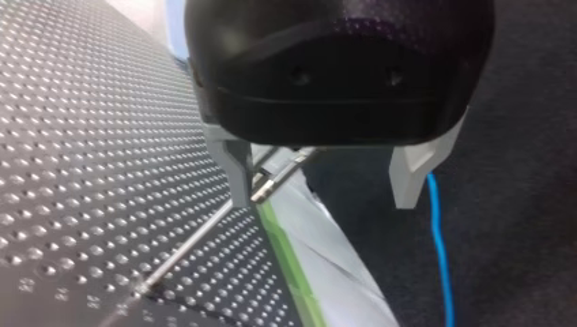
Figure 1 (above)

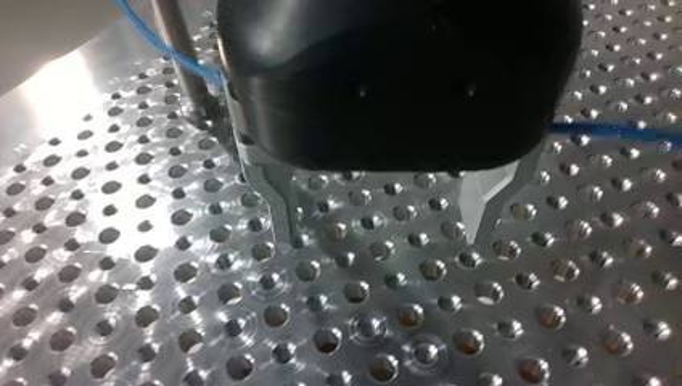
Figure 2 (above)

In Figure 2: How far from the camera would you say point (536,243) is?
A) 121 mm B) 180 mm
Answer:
B)
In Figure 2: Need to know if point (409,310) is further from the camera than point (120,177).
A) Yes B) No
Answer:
B)
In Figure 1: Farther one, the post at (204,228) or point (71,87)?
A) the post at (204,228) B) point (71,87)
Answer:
B)
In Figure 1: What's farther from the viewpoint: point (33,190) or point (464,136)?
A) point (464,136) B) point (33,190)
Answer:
A)
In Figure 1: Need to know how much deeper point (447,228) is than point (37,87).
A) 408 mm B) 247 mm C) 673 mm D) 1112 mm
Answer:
A)
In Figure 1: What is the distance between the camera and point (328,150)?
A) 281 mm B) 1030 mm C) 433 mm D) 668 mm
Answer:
B)
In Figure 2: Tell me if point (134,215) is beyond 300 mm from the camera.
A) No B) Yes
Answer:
A)
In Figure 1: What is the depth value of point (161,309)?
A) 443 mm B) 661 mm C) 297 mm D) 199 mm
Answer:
C)
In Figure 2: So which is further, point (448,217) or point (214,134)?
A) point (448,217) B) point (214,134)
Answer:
B)
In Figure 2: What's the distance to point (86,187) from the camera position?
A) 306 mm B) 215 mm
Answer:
B)
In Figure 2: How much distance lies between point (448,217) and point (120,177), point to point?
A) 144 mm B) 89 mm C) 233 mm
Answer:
A)
